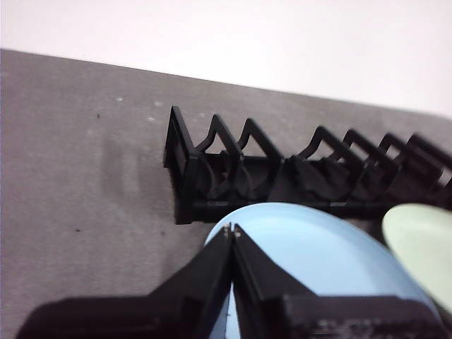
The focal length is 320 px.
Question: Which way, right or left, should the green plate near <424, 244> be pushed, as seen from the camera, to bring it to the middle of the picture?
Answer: left

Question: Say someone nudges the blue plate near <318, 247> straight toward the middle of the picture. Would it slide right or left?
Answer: left

